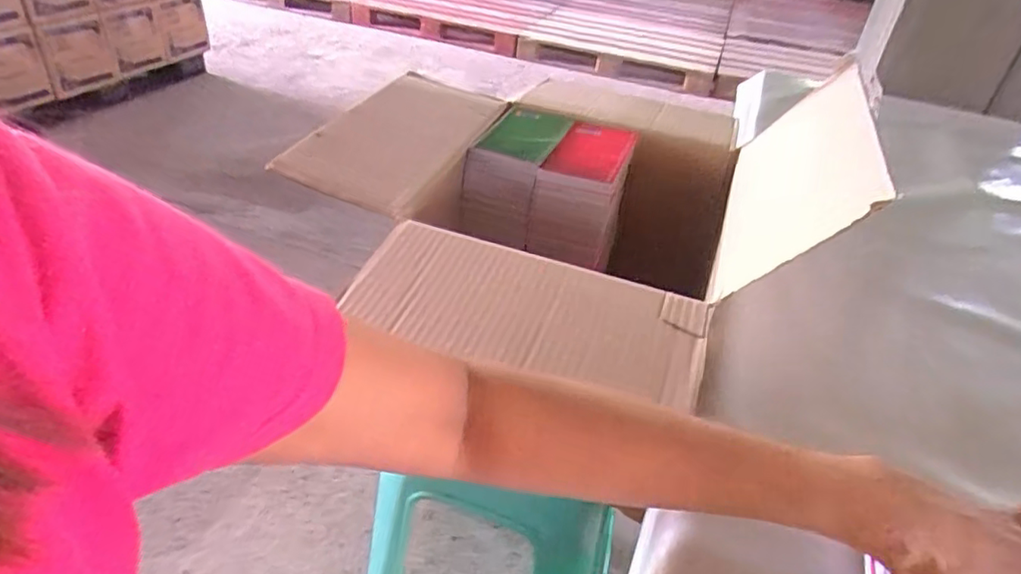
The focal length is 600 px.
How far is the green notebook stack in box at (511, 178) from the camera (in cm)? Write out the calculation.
Edge pixels: (531, 109), (480, 239)
True size ≈ 16.1 cm
Size in pixels = √((531 − 480)² + (239 − 109)²) = 140 px
Distance = focal length × true size ÷ size in pixels = 600 × 16.1 ÷ 140 = 69.0 cm
